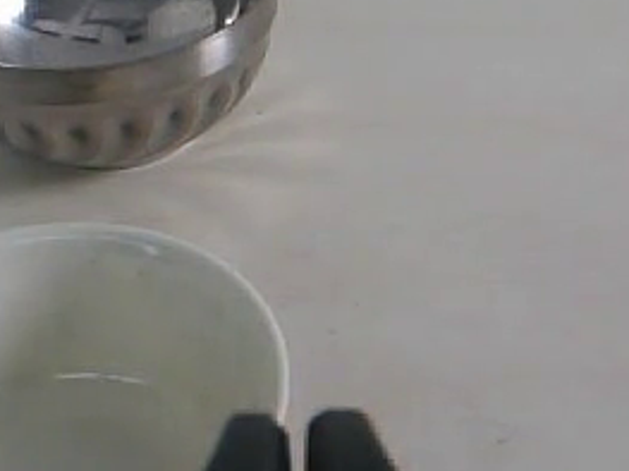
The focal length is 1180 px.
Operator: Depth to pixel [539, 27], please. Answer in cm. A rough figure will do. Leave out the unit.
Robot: 54
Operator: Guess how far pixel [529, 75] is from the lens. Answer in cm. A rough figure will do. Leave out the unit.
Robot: 50
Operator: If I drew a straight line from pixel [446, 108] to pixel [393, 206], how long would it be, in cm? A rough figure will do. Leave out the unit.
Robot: 7
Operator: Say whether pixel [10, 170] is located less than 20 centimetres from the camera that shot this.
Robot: No
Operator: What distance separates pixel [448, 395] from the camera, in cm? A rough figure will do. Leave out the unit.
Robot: 36
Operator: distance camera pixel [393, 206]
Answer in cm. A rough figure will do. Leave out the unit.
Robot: 43
